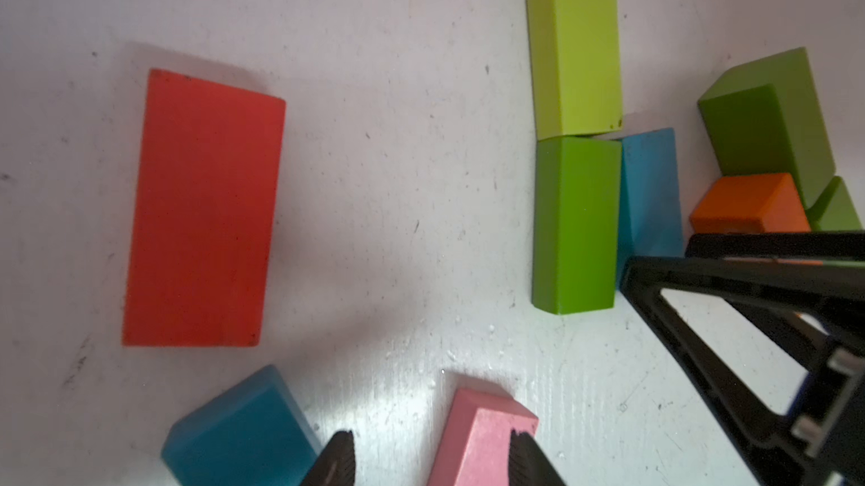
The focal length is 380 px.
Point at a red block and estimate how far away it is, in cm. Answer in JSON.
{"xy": [201, 206], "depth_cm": 9.1}
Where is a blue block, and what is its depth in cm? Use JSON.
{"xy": [242, 453], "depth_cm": 9.9}
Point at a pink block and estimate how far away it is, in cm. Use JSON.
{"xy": [471, 481], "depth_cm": 12.7}
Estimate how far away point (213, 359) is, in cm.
10.7
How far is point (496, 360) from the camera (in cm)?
14.5
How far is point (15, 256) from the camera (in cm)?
8.9
